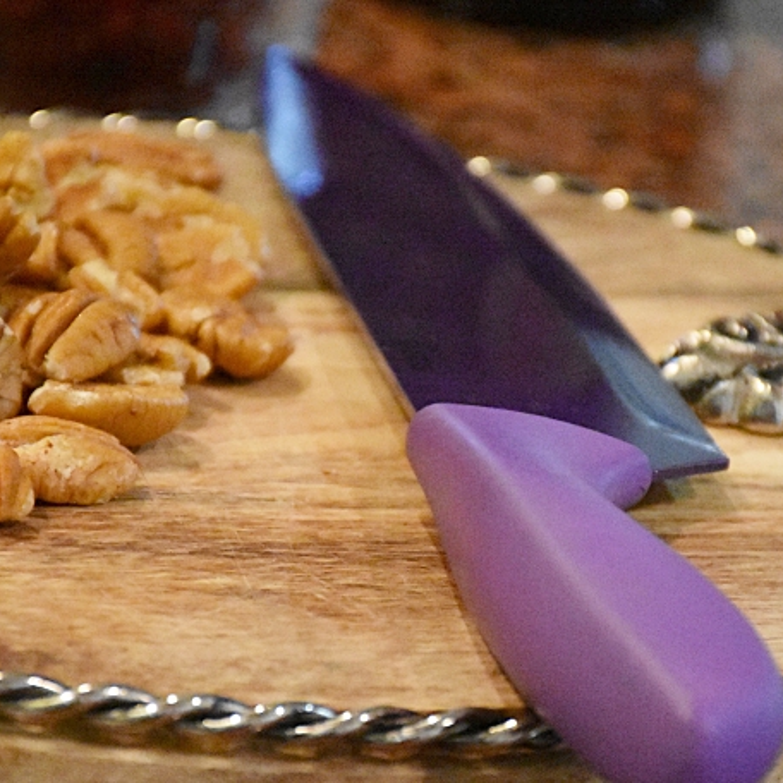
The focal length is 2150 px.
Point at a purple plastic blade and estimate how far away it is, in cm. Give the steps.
Pixel: (461, 275)
Endpoints: (265, 90), (684, 474)
Size in pixels = √((684 − 265)² + (474 − 90)²) = 568 px
Real size ≈ 11.5 cm
Depth = focal length × real size / size in pixels = 2150 × 11.5 / 568 = 43.5 cm
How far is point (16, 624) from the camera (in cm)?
33.6
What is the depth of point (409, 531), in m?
0.369
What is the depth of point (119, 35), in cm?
53.1
